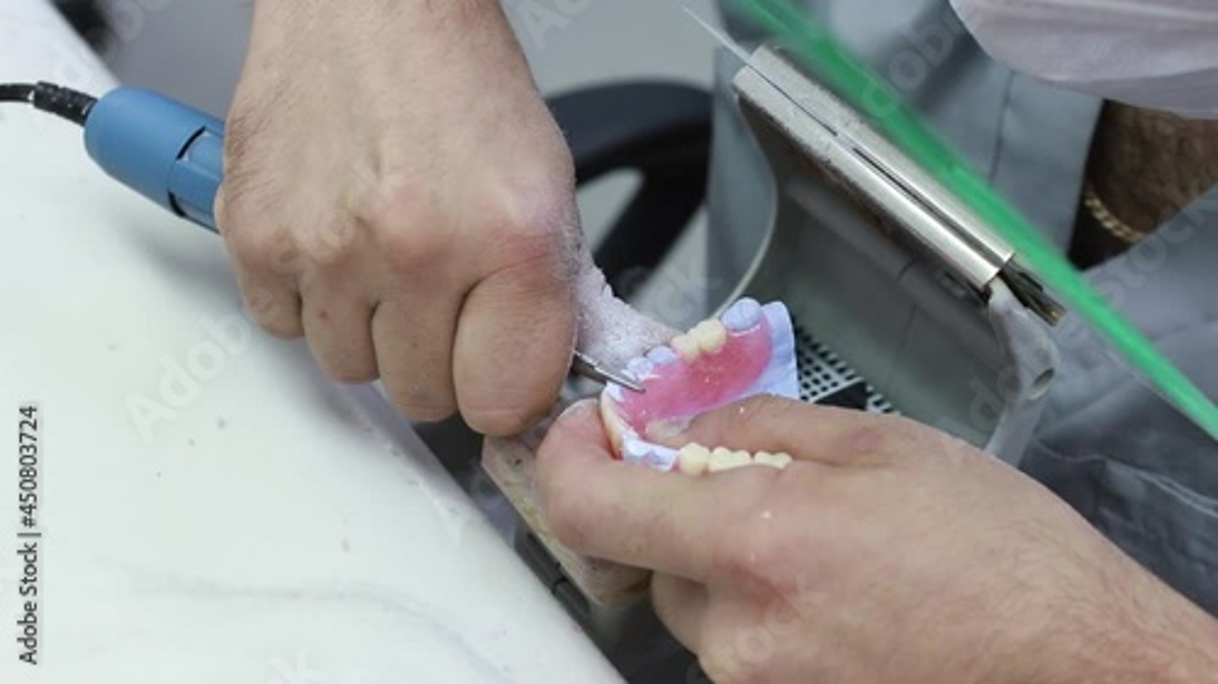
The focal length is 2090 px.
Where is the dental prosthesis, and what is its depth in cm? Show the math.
Pixel: (702, 388)
Endpoints: (615, 451), (790, 324)
Apparent size = √((790 − 615)² + (451 − 324)²) = 216 px
True size ≈ 5.7 cm
Distance = focal length × true size / apparent size = 2090 × 5.7 / 216 = 55.2 cm
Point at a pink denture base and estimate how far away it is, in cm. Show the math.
Pixel: (700, 380)
Endpoints: (624, 419), (770, 344)
Apparent size = √((770 − 624)² + (419 − 344)²) = 164 px
True size ≈ 4.4 cm
Distance = focal length × true size / apparent size = 2090 × 4.4 / 164 = 56.1 cm
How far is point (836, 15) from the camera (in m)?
0.735
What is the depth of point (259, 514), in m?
0.561
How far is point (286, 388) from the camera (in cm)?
59.5
